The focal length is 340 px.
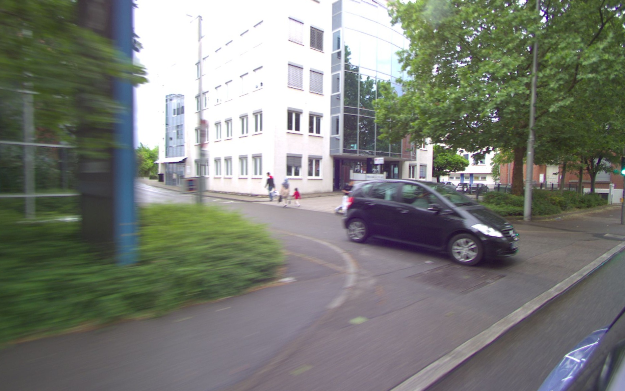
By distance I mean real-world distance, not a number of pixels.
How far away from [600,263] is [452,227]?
333 centimetres

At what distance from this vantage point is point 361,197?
8330 millimetres

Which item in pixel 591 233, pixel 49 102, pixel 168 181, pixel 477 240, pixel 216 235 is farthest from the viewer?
pixel 168 181

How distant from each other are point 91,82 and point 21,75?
1.81ft

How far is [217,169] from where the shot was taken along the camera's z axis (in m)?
31.5

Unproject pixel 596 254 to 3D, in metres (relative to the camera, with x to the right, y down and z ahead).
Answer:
(6.59, 1.32, 7.93)

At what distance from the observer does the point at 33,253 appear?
11.5 feet

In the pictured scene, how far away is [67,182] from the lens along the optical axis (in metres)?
11.5

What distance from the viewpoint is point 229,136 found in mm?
29056

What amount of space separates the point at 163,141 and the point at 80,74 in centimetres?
6053

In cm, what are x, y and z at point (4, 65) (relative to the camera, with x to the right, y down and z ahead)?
(-266, -109, 284)

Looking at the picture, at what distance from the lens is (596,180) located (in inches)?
1174

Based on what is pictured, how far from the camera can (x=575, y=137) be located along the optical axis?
55.8ft

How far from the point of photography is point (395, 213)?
24.6ft

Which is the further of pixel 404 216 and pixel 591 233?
pixel 591 233

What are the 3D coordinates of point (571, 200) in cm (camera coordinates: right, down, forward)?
(1725, 34, 2261)

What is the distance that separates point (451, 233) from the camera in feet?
22.1

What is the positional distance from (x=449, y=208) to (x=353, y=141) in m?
27.1

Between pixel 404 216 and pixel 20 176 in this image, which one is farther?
pixel 20 176

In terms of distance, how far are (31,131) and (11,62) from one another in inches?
274

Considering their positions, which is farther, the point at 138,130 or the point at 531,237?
the point at 531,237

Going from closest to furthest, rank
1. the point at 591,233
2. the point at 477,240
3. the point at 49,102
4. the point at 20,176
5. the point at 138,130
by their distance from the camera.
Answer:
the point at 138,130, the point at 477,240, the point at 49,102, the point at 20,176, the point at 591,233

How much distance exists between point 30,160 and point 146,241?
257 inches
